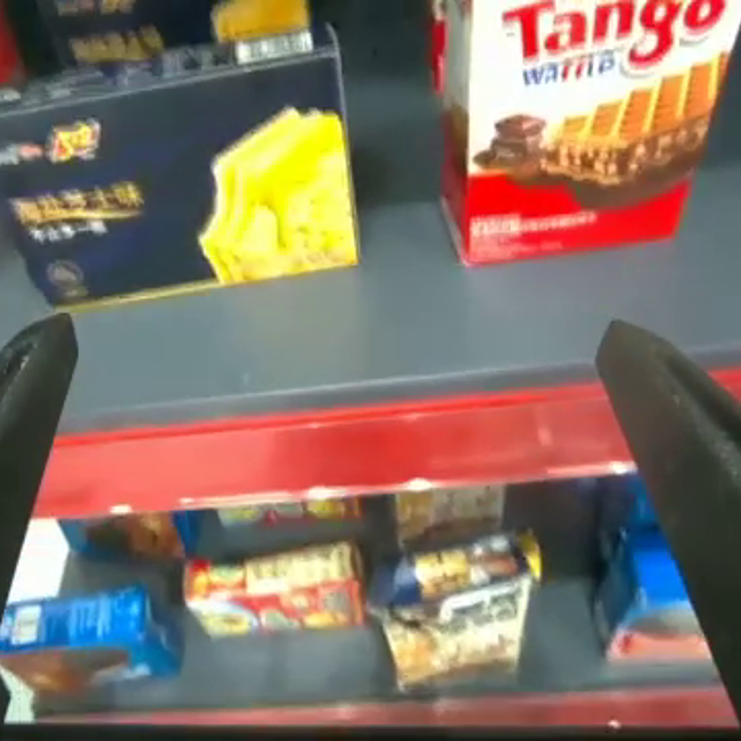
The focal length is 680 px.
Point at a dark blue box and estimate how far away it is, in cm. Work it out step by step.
Position in the image: (182, 175)
Endpoints: (1, 200), (348, 143)
Apparent size = √((348 − 1)² + (200 − 143)²) = 352 px
Actual size ≈ 15.6 cm
Distance = focal length × actual size / apparent size = 680 × 15.6 / 352 = 30.1 cm
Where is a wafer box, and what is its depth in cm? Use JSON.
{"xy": [583, 114], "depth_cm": 26.6}
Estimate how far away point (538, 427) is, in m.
0.277
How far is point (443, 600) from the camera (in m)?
0.494
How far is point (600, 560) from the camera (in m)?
0.619
